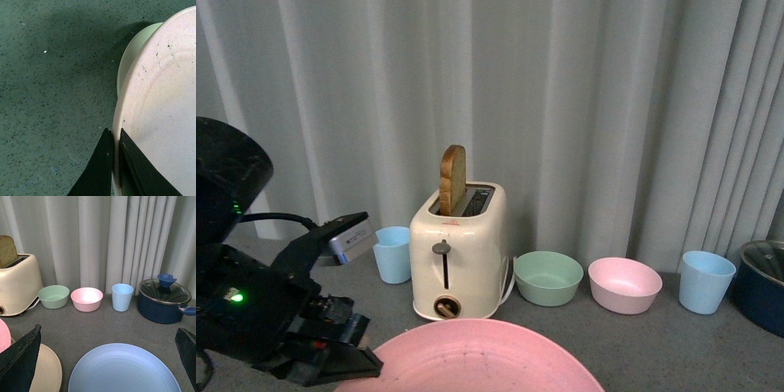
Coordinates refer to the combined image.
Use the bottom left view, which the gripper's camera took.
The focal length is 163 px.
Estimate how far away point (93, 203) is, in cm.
52.1
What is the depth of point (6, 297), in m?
0.504
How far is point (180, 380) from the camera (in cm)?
36.8
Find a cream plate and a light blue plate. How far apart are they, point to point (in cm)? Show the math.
Cream plate: at (47, 371), depth ≈ 36.6 cm
Light blue plate: at (123, 369), depth ≈ 38.3 cm
Difference in the image plane ≈ 17.7 cm
Depth difference = 38.3 - 36.6 = 1.7 cm
Total distance = √(difference in the image plane² + depth difference²) = √(17.7² + 1.7²) = 17.8 cm
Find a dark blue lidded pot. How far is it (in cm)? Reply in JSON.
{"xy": [164, 300], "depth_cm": 49.3}
